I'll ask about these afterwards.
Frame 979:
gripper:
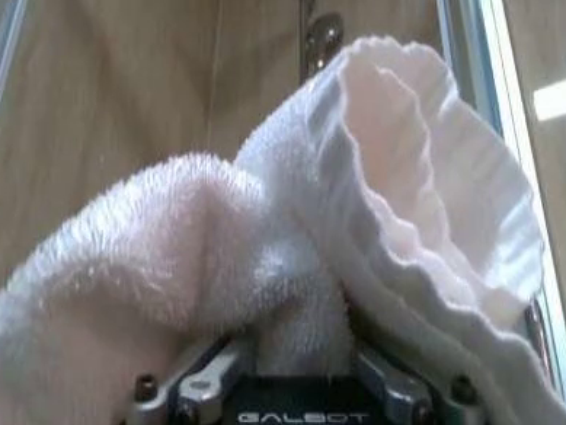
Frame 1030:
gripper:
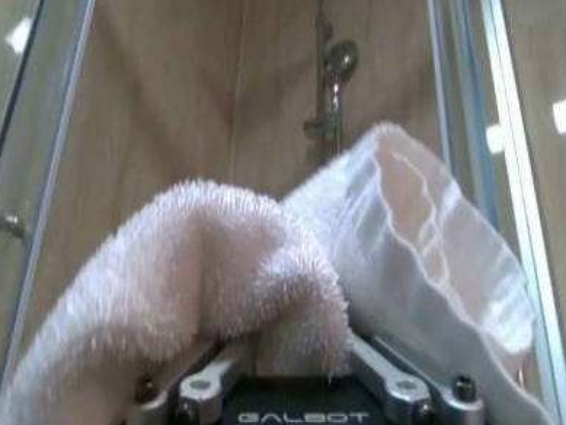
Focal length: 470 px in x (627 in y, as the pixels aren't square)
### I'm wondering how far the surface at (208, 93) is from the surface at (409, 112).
roughly 644 mm

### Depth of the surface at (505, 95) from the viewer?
roughly 995 mm

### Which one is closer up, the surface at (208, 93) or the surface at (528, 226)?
the surface at (528, 226)

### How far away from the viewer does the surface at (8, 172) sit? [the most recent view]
roughly 526 mm

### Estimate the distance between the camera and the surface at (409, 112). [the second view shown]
roughly 1198 mm

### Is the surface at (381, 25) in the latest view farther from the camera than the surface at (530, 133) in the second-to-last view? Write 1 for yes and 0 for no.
1

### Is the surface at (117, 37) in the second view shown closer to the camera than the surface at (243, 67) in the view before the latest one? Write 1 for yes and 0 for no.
1

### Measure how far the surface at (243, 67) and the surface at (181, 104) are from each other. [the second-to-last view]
roughly 220 mm

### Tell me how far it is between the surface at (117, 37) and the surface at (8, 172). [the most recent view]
roughly 783 mm

